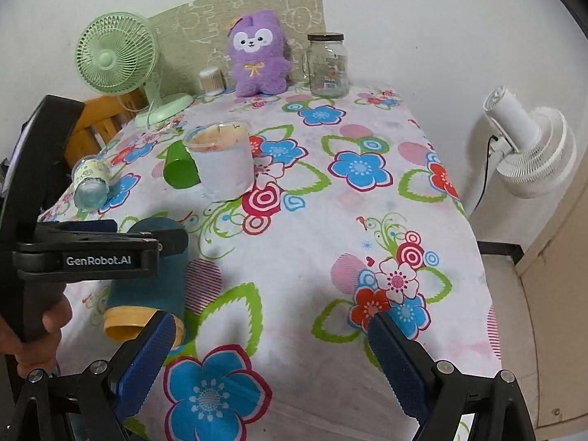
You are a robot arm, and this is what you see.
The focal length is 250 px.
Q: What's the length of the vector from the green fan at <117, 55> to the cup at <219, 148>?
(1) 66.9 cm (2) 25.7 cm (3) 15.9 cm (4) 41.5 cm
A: 4
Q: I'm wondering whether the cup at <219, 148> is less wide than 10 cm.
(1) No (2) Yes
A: 2
